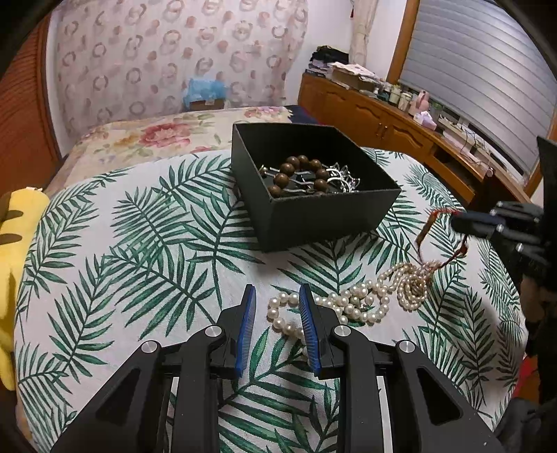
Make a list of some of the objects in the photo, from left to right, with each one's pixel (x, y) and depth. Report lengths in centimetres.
floral bed: [117, 145]; 74.1 cm
blue plastic bag: [197, 90]; 144.1 cm
black box: [282, 223]; 14.6 cm
brown bead bracelet: [293, 165]; 19.4 cm
wooden cabinet: [310, 96]; 176.8 cm
wooden cabinet: [337, 107]; 152.2 cm
silver jewelry: [346, 183]; 20.6 cm
pearl necklace: [368, 302]; 15.3 cm
wooden cabinet: [369, 122]; 130.7 cm
wooden cabinet: [398, 136]; 113.9 cm

